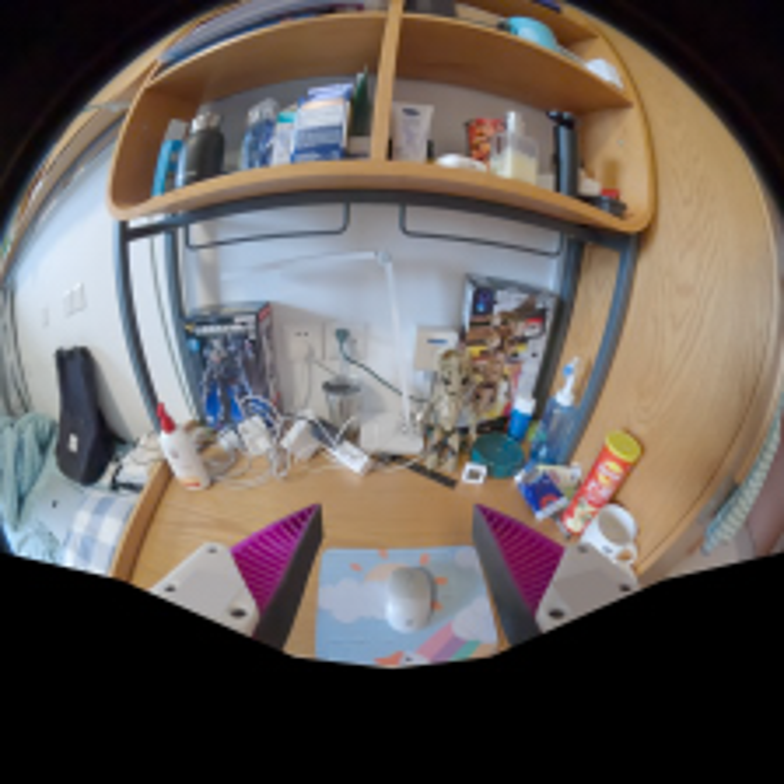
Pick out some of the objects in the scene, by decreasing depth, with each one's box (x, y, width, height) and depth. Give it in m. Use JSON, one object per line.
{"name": "white desk lamp", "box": [262, 252, 162, 203], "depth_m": 0.700}
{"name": "blue pump bottle", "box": [525, 357, 53, 112], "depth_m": 0.630}
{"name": "model kit box", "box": [462, 276, 94, 148], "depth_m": 0.584}
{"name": "model kit box", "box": [186, 301, 94, 129], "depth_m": 0.567}
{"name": "blue snack bag", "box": [514, 469, 53, 53], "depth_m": 0.552}
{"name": "white bottle with red cap", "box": [158, 402, 52, 88], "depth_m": 0.464}
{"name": "white mug", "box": [581, 504, 56, 63], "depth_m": 0.390}
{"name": "red chip can", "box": [560, 430, 80, 106], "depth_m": 0.369}
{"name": "blue mouse pad", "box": [315, 546, 182, 122], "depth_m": 0.344}
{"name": "white computer mouse", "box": [385, 567, 49, 67], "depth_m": 0.342}

